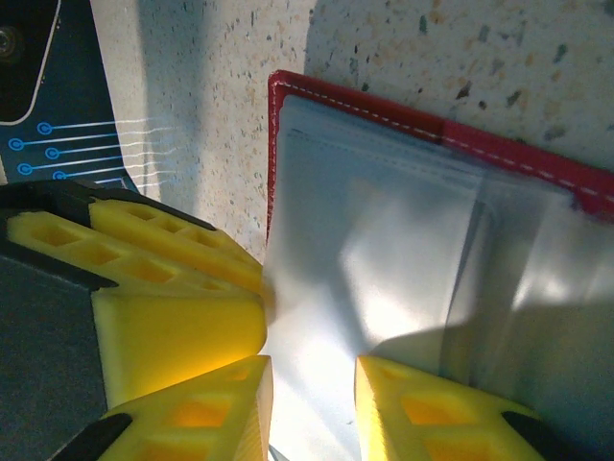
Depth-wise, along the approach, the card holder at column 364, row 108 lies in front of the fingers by 16 millimeters.
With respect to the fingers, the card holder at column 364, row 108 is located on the right.
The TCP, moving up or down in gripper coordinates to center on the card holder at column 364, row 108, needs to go 61 millimeters up.
